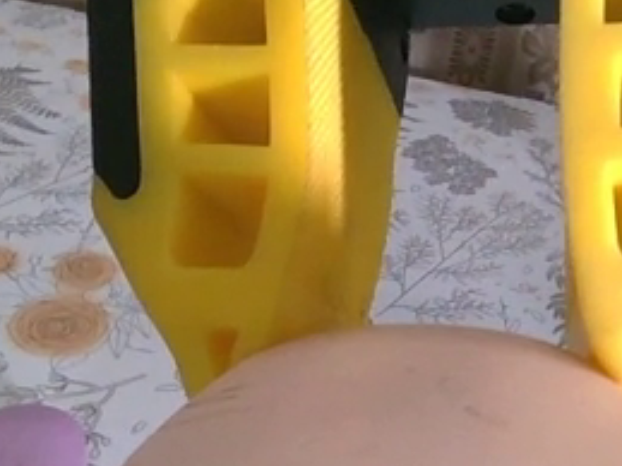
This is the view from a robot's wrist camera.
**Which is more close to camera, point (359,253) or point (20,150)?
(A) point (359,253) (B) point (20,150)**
(A)

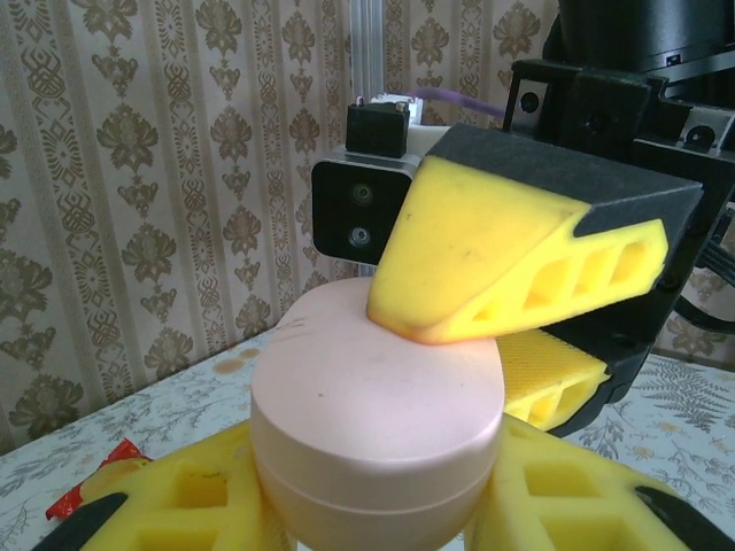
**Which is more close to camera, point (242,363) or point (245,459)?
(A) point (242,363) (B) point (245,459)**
(B)

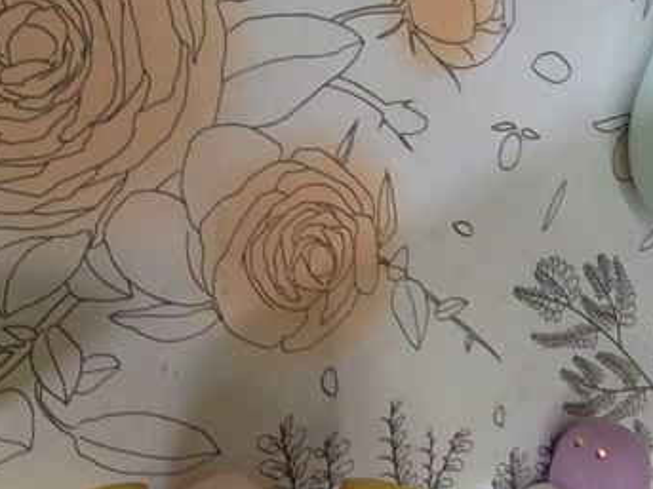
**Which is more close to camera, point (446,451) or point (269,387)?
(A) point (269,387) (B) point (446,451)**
(A)

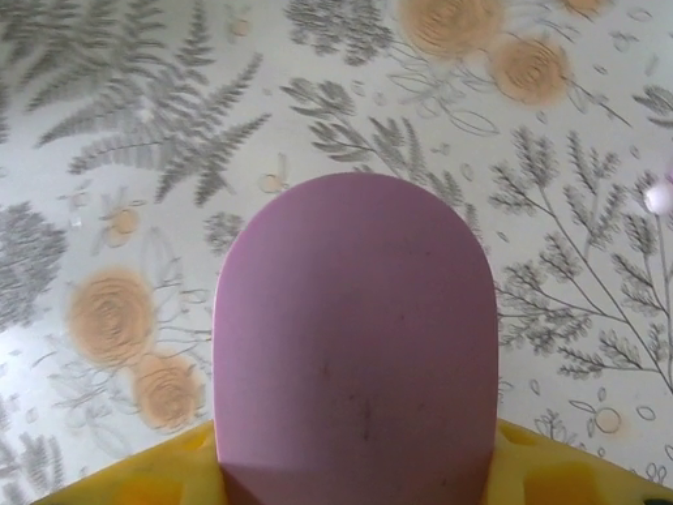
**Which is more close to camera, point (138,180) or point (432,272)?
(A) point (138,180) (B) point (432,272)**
(B)

